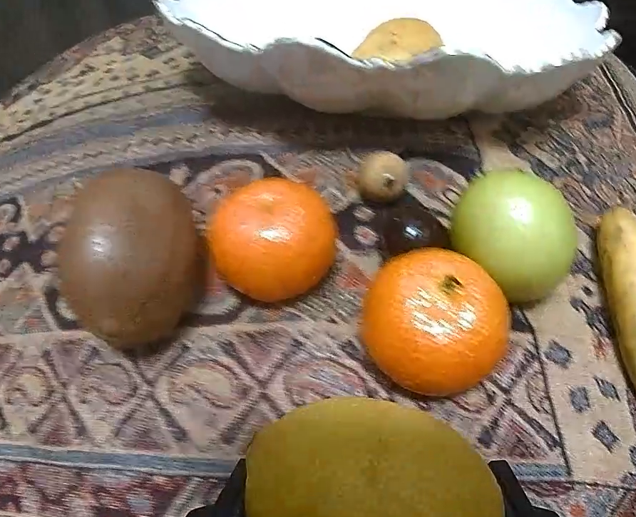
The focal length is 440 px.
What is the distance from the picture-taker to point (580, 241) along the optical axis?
0.579 ft

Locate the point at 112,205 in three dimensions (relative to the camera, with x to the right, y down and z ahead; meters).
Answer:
(-0.068, -0.020, 0.133)

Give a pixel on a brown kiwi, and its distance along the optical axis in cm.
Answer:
(130,257), 12.9 cm

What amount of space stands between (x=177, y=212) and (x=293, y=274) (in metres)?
0.046

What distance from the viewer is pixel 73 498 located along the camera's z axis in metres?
0.119

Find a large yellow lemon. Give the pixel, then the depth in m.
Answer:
(374,514), 0.068 m

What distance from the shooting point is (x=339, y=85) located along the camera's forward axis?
7.10 inches

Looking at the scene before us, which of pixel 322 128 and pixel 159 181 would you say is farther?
pixel 322 128

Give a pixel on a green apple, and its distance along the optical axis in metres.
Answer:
(515, 234), 0.135 metres

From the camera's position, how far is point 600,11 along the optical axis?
21.5 centimetres

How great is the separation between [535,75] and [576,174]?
0.218 ft

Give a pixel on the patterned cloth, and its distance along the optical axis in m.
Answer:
[21, 414], 0.139 m

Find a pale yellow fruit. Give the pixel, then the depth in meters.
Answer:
(397, 38), 0.214 meters

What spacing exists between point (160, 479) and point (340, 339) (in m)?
0.079

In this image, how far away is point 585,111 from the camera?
0.246 metres

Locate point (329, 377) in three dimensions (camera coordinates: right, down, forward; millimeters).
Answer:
(3, 40, 143)

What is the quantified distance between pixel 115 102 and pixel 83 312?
0.666 ft

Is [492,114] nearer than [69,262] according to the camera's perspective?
No

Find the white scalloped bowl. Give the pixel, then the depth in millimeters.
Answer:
(413, 79), 170 millimeters

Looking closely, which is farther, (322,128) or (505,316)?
(322,128)

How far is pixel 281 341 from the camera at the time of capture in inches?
5.98

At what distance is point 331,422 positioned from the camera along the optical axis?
0.087 metres

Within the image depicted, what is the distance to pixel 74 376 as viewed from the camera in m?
0.149
